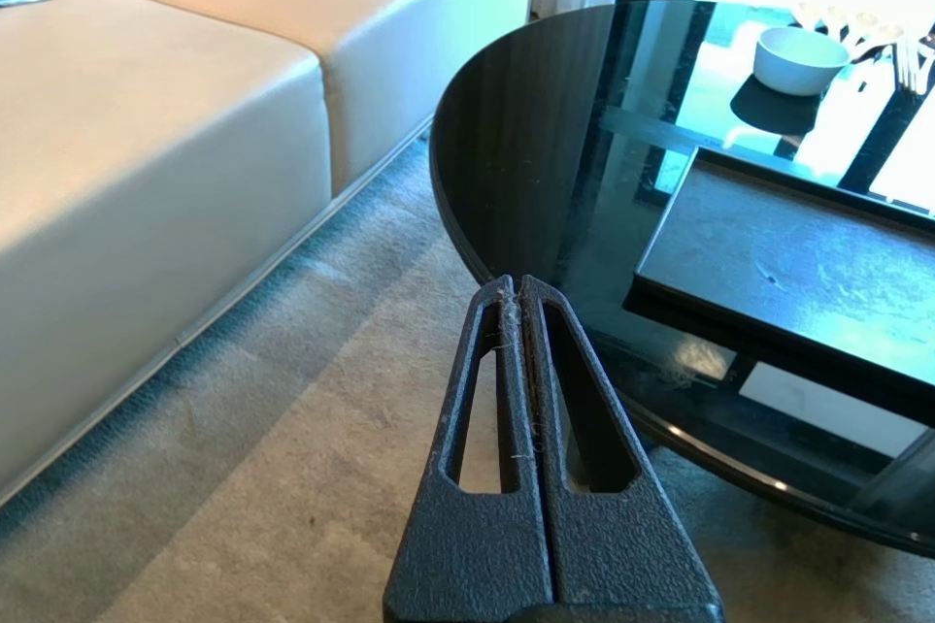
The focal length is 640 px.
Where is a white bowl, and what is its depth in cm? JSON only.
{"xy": [800, 57], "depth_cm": 87.1}
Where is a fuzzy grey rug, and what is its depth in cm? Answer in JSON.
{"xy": [196, 540], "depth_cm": 83.2}
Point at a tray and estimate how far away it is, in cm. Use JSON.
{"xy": [900, 307], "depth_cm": 55.0}
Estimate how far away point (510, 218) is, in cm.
60.6
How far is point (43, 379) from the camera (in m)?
0.69
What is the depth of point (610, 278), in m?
0.56
